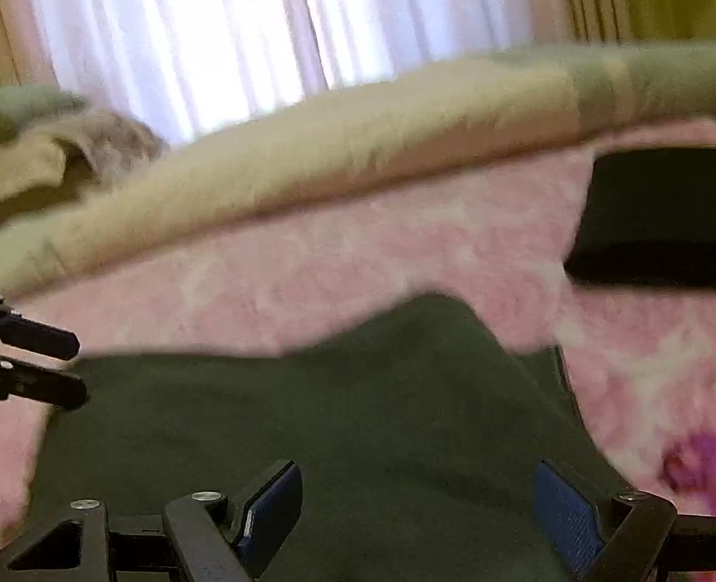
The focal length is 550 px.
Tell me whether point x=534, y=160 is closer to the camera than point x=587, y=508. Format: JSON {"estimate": false}
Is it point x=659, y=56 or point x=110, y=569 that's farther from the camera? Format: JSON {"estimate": "point x=659, y=56"}
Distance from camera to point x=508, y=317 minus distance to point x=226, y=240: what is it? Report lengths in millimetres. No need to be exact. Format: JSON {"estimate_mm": -391}
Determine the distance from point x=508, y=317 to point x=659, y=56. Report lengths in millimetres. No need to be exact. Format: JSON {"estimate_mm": 720}
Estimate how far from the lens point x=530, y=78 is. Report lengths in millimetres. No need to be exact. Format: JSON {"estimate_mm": 803}
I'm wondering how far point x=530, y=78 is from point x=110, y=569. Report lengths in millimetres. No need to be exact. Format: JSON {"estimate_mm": 878}
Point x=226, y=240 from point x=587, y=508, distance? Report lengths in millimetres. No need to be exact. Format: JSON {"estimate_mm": 743}
